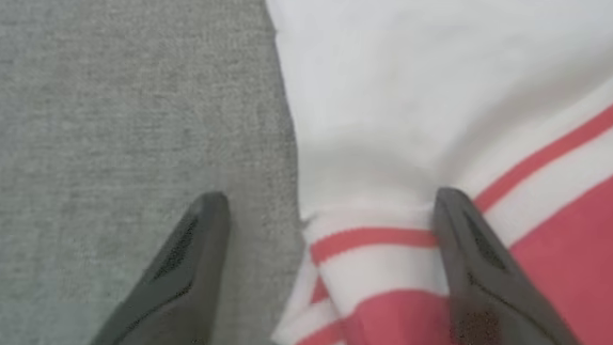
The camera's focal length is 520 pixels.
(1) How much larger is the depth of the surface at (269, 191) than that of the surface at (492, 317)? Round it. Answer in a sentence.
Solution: The extra depth of the surface at (269, 191) over the surface at (492, 317) is 1in.
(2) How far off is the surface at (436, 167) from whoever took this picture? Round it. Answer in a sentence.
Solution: The surface at (436, 167) is at a depth of 4in.
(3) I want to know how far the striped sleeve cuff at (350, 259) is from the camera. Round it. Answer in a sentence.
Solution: The striped sleeve cuff at (350, 259) appears at a camera distance of 4in.
